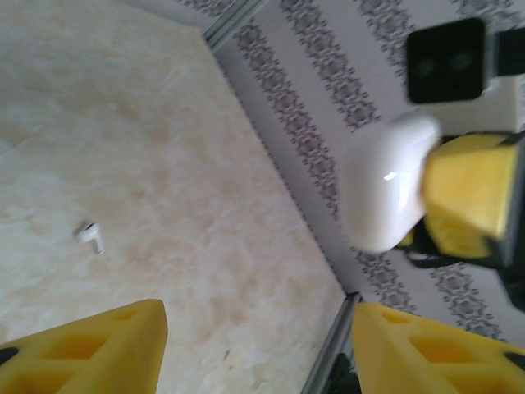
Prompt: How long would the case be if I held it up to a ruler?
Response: roughly 4.7 cm

